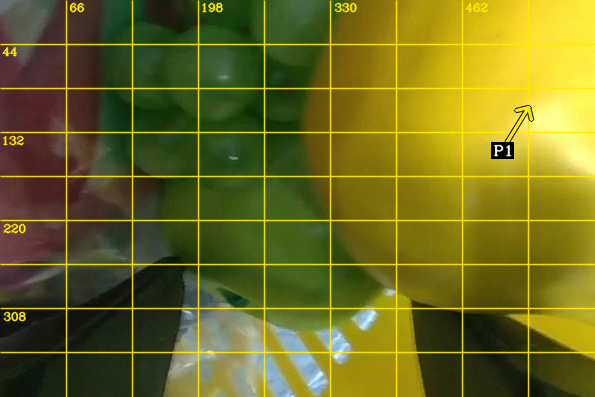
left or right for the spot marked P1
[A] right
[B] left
A
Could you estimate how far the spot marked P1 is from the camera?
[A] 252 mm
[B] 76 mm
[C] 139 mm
B
